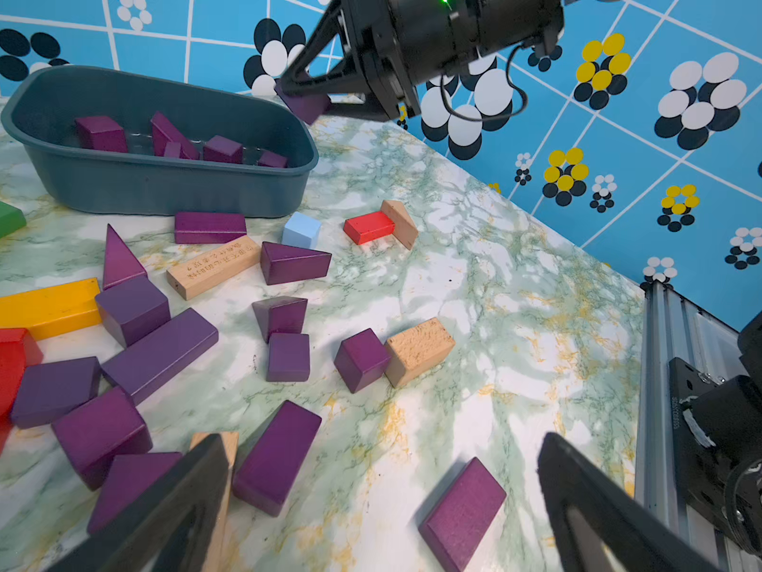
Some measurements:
Query: If a tracker's offset is estimated x minus true x (rightward positive), and it put the estimate on the flat purple brick near (463,509) when the truth was the long purple brick near (277,455), is the offset negative or positive?
Result: positive
Query: If a card slides sideways across the lens and the long purple brick near (277,455) is still visible after the flat purple brick near (463,509) is hidden, which side did the card come from, right or left?
Result: right
